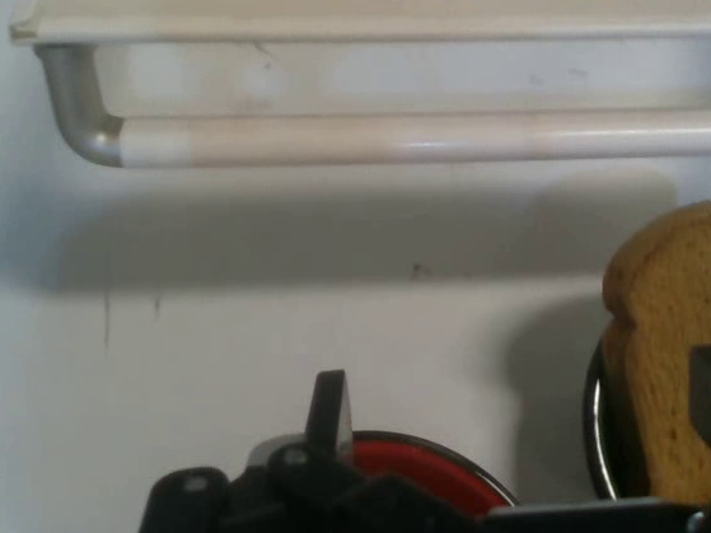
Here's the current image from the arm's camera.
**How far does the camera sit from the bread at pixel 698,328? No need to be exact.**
0.30 m.

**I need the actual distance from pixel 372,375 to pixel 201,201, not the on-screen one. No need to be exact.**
0.13 m.

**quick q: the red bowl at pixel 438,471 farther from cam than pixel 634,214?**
No.

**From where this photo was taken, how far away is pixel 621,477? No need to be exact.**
0.31 m.

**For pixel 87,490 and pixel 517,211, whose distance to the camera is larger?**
Pixel 517,211.

